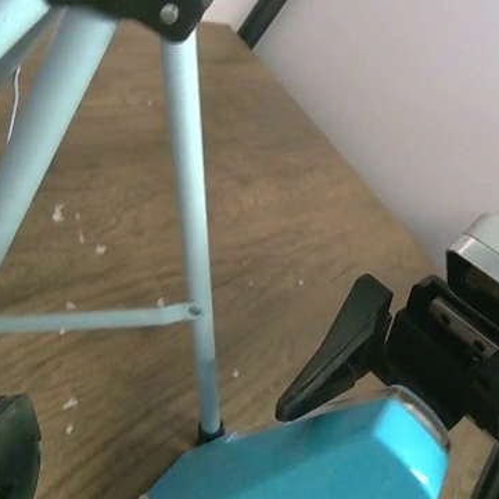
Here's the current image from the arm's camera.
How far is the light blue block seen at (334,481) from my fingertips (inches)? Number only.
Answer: 5.9
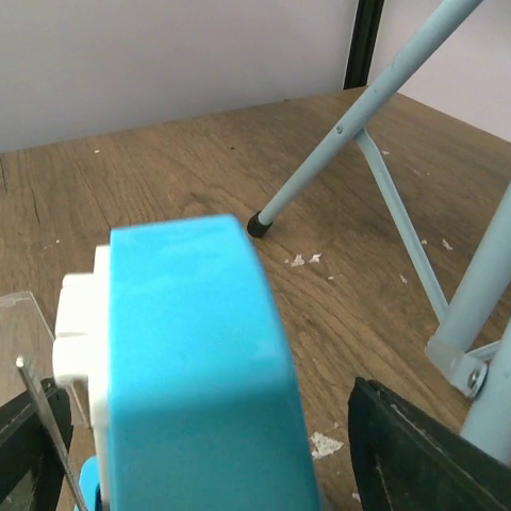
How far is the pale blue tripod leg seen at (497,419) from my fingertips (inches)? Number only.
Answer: 3.2
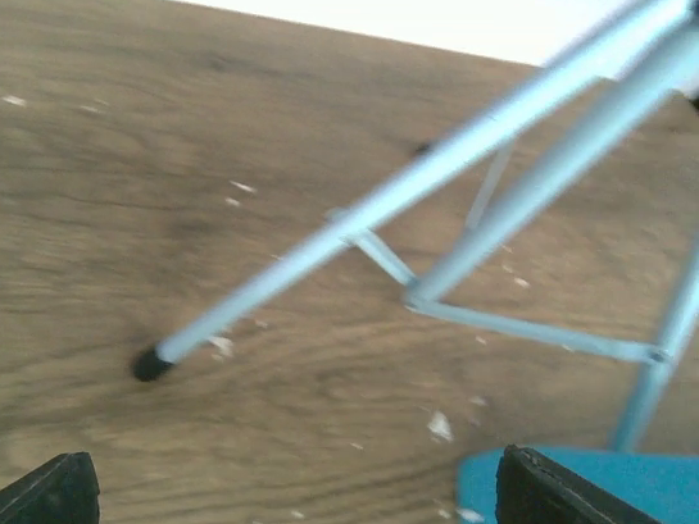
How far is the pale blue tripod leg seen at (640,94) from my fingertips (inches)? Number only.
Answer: 8.4
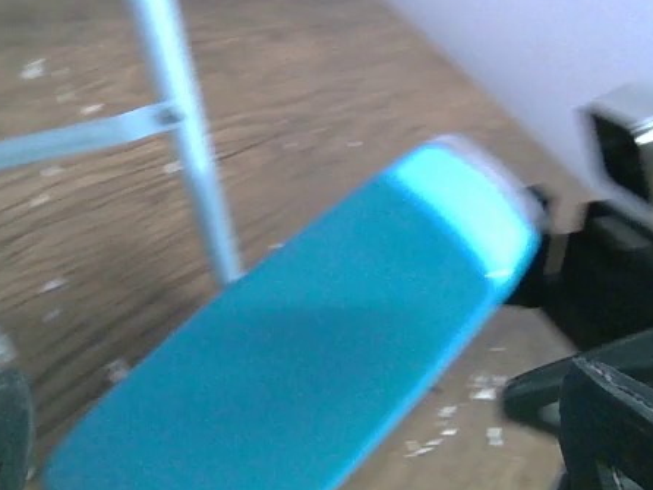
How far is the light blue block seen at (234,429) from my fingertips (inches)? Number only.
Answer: 2.6
